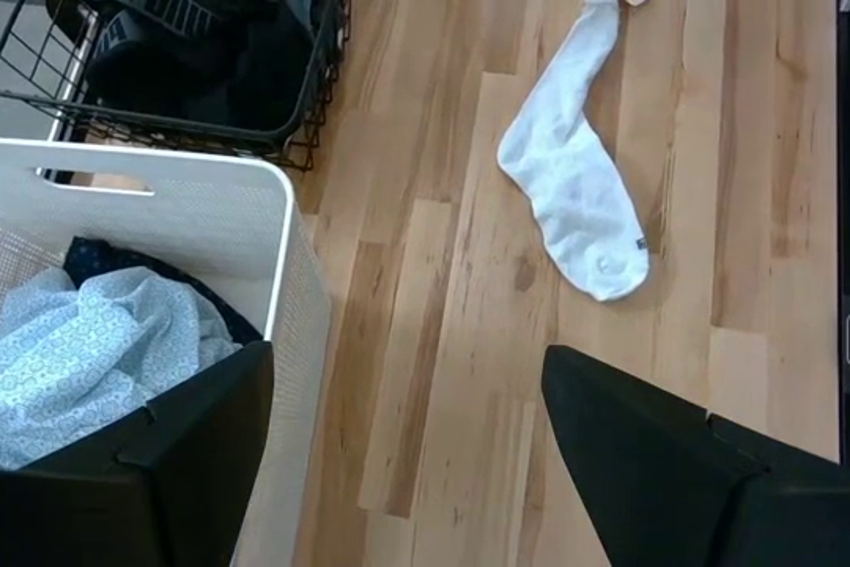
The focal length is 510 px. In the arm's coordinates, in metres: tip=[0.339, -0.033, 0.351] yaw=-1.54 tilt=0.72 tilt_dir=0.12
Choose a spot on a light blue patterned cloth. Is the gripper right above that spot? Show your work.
Light blue patterned cloth: at (99, 344)
Going straight down, the gripper lands at: (411, 455)
Error right in the picture ≈ -0.180 m
Error up in the picture ≈ 0.055 m
Picture right, in the arm's axes = (cos(yaw), sin(yaw)) = (cos(-1.54), sin(-1.54)) = (0.031, -1.000)
Picture up, in the arm's axes = (-sin(yaw), cos(yaw)) = (1.000, 0.031)
Move = error right * picture right + error up * picture up = -0.180 * (0.031, -1.000) + 0.055 * (1.000, 0.031) = (0.049, 0.182) m
New position = tip + move = (0.339, -0.033) + (0.049, 0.182) = (0.388, 0.149) m
Length of the move = sqrt(0.049^2 + 0.182^2) = 0.188 m
Lined up (within 0.02 m)? 0.188 >= 0.02, so no
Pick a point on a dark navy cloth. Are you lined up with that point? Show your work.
Dark navy cloth: at (96, 259)
Going straight down, the gripper lands at: (411, 455)
Error right in the picture ≈ -0.246 m
Error up in the picture ≈ 0.146 m
Picture right, in the arm's axes = (cos(yaw), sin(yaw)) = (cos(-1.54), sin(-1.54)) = (0.031, -1.000)
Picture up, in the arm's axes = (-sin(yaw), cos(yaw)) = (1.000, 0.031)
Move = error right * picture right + error up * picture up = -0.246 * (0.031, -1.000) + 0.146 * (1.000, 0.031) = (0.138, 0.251) m
New position = tip + move = (0.339, -0.033) + (0.138, 0.251) = (0.477, 0.218) m
Length of the move = sqrt(0.138^2 + 0.251^2) = 0.286 m
Lined up (within 0.02 m)? 0.286 >= 0.02, so no
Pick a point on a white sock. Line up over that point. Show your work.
White sock: at (554, 159)
Going straight down, the gripper lands at: (411, 455)
Error right in the picture ≈ 0.142 m
Error up in the picture ≈ 0.256 m
Picture right, in the arm's axes = (cos(yaw), sin(yaw)) = (cos(-1.54), sin(-1.54)) = (0.031, -1.000)
Picture up, in the arm's axes = (-sin(yaw), cos(yaw)) = (1.000, 0.031)
Move = error right * picture right + error up * picture up = 0.142 * (0.031, -1.000) + 0.256 * (1.000, 0.031) = (0.260, -0.134) m
New position = tip + move = (0.339, -0.033) + (0.260, -0.134) = (0.599, -0.167) m
Length of the move = sqrt(0.260^2 + (-0.134)^2) = 0.292 m
Lined up to begin with (within 0.02 m)? 0.292 >= 0.02, so no
